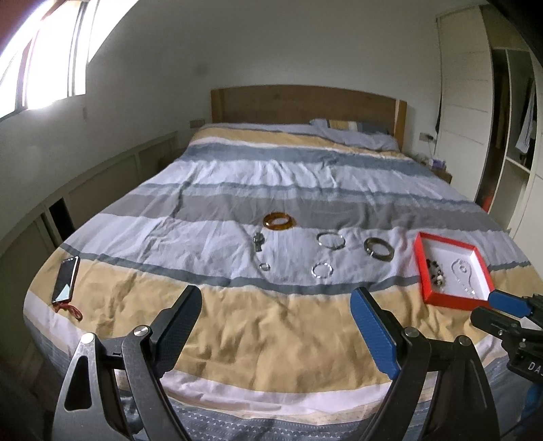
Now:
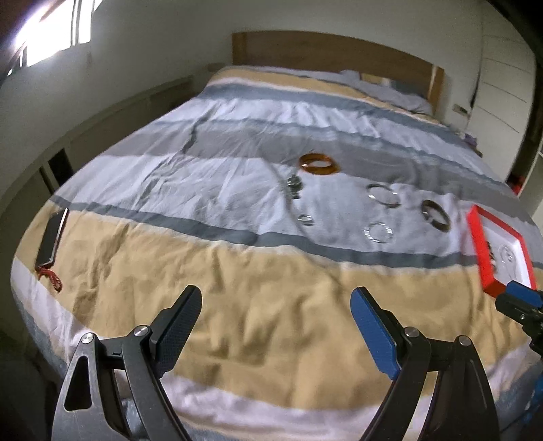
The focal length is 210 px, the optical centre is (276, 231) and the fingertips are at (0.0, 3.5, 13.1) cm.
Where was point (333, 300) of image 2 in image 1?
[280, 319]
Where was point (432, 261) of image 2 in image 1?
[369, 287]
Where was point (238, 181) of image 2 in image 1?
[216, 240]
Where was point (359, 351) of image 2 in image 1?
[299, 351]
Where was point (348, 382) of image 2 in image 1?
[291, 372]
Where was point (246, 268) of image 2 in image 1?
[222, 301]
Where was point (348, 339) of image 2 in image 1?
[290, 344]
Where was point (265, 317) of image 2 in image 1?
[234, 331]
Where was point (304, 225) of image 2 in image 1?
[263, 270]
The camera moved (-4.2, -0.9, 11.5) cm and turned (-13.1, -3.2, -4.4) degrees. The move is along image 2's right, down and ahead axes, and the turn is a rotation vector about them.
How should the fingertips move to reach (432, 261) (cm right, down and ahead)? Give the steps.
Match in image 1: (369, 287)
Lens distortion: too large to triangulate
Depth by eye ~ 24.1 cm
Right of the camera ~ 22.8 cm
Down from the camera ~ 4.4 cm
From the fingertips = (right, down, depth) - fingertips = (22.8, 4.4, 24.1) - (0.0, 3.5, 13.1) = (22.8, 0.9, 11.0) cm
Between the fingers? no
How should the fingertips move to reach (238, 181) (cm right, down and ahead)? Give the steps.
Match in image 1: (216, 240)
Lens distortion: small
Without the rotation = (216, 240) rotated by (13.1, 3.2, 4.4) degrees = (229, 188)
Shift in x = 229 - 238 = -9 px, too small to triangulate
Depth by eye ~ 34.7 cm
Right of the camera ~ -6.4 cm
Down from the camera ~ -8.5 cm
From the fingertips = (right, down, depth) - fingertips = (-6.4, -8.5, 34.7) - (0.0, 3.5, 13.1) = (-6.4, -12.0, 21.6) cm
Between the fingers? no
